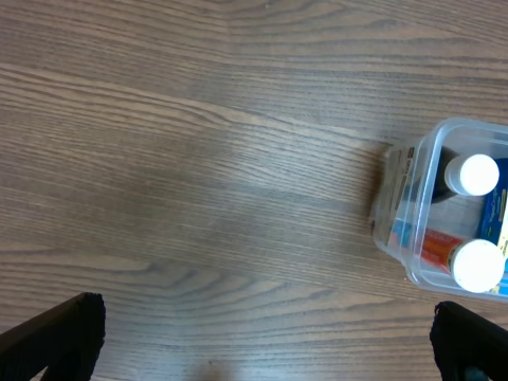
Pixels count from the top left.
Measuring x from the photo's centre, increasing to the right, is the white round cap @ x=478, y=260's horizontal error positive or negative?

positive

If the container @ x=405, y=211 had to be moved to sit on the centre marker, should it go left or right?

left

